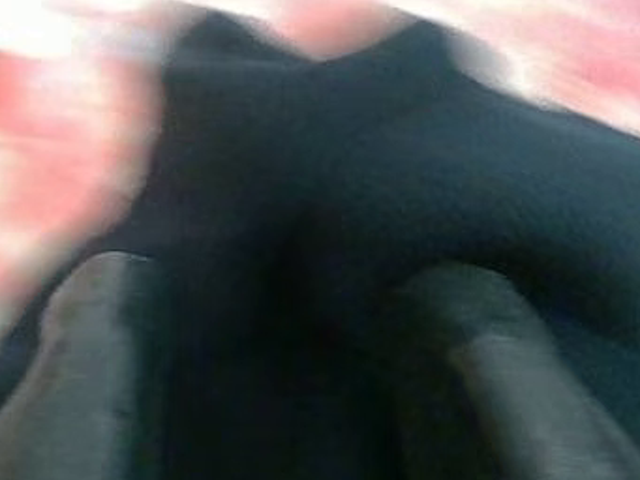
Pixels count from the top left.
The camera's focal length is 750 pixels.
> What's the as-the-crow-flies distance from the spot at pixel (98, 270) to the spot at pixel (64, 377)?
Options: 0.9 inches | 1.6 inches
0.9 inches
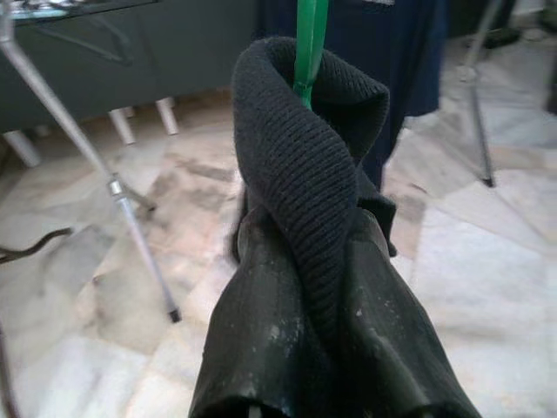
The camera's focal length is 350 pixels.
> What's the as-the-crow-flies distance from the spot at pixel (50, 247) to the spot at pixel (479, 195)?
Options: 120.8 inches | 80.6 inches | 53.8 inches
53.8 inches
